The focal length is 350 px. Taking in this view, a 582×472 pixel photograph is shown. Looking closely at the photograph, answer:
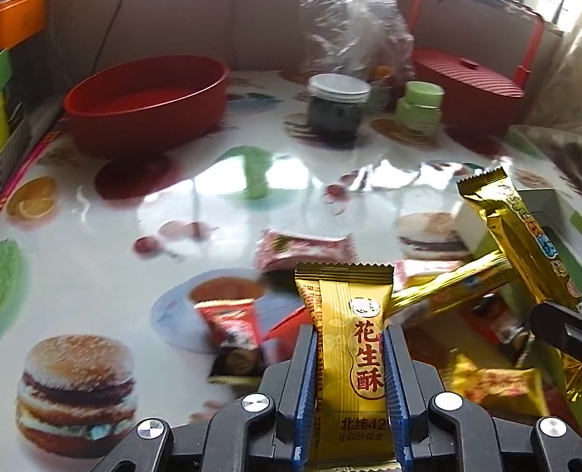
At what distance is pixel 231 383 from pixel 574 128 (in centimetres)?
88.7

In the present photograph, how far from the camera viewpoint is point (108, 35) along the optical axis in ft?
1.552

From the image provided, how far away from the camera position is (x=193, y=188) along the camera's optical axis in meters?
0.312

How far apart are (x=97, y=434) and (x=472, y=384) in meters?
0.226

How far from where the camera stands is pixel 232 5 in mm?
493

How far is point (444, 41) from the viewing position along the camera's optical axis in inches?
22.33

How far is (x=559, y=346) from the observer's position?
115 mm

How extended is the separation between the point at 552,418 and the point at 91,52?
2.317ft

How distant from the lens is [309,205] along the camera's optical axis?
30.4cm

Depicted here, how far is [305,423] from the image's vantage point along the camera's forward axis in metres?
0.078

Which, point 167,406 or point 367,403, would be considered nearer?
point 367,403

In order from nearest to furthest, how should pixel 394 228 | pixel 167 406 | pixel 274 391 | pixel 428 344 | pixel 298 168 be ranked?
pixel 274 391 < pixel 167 406 < pixel 428 344 < pixel 394 228 < pixel 298 168

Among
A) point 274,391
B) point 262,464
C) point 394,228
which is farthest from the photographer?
point 394,228

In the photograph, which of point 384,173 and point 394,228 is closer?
point 394,228

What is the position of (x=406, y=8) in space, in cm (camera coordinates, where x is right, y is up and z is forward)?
(19.3, 42.5, 51.6)

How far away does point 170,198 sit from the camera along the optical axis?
0.300 m

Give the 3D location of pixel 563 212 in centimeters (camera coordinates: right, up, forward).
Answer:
(29.4, 2.9, 29.3)

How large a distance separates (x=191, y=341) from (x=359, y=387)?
135 mm

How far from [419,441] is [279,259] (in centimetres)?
18.1

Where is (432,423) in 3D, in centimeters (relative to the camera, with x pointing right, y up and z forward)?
(3.3, -4.6, 7.0)

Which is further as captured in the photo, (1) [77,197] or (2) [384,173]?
(2) [384,173]

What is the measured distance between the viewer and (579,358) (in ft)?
0.329

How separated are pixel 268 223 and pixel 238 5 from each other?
1.453ft
